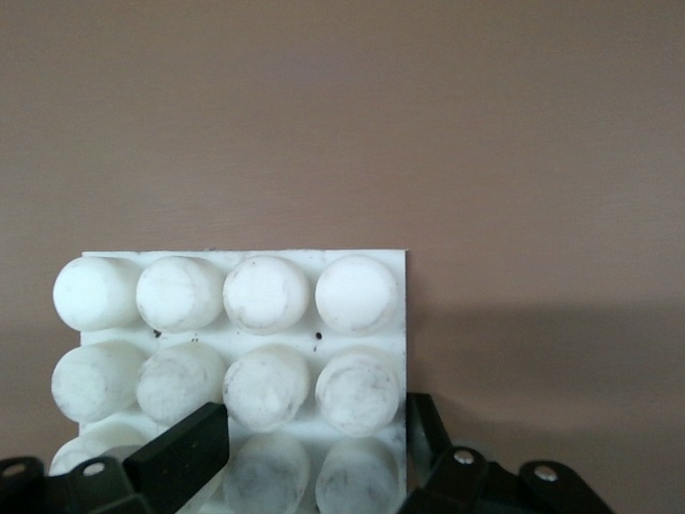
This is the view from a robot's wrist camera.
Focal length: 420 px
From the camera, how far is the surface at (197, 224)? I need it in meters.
0.164m
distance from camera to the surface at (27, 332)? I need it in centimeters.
17.0cm
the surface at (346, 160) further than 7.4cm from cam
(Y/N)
Y
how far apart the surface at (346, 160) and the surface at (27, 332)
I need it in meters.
0.150m
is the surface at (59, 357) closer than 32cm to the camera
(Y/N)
Y
